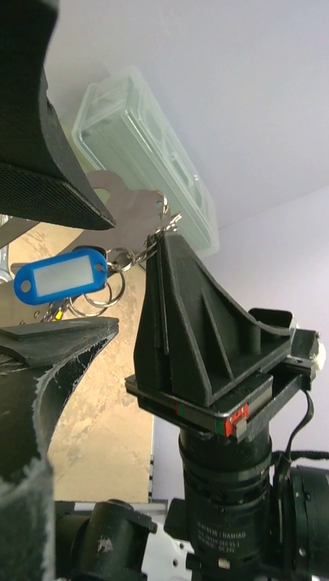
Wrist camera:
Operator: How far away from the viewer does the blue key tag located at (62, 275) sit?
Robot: 13.3 cm
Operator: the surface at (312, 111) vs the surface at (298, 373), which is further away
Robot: the surface at (312, 111)
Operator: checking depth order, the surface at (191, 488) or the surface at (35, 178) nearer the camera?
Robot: the surface at (35, 178)
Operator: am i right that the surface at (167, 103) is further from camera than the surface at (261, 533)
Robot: yep
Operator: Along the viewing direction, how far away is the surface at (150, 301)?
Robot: 14.6 cm
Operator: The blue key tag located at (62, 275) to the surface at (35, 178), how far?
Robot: 7.0 cm
